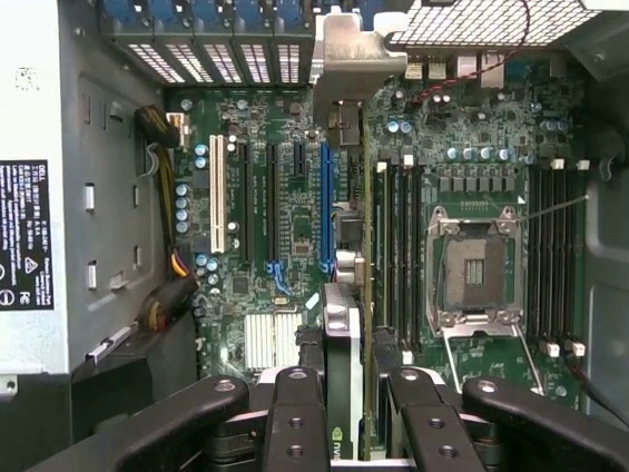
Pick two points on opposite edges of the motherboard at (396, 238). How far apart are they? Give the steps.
Physical size ~ 31.3 cm
Opposite edges: (178, 248), (581, 231)
Size in pixels = sqrt((581 - 178)**2 + (248 - 231)**2) = 403 px
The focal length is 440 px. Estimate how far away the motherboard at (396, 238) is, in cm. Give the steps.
Distance from the camera = focal length * physical size / size in pixels = 440 * 31.3 / 403 = 34.2 cm
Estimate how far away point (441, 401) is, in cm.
10.0
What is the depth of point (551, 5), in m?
0.232
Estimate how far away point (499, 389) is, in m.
0.101
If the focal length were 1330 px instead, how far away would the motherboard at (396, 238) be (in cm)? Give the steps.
Distance from the camera = focal length * physical size / size in pixels = 1330 * 31.3 / 403 = 103.3 cm
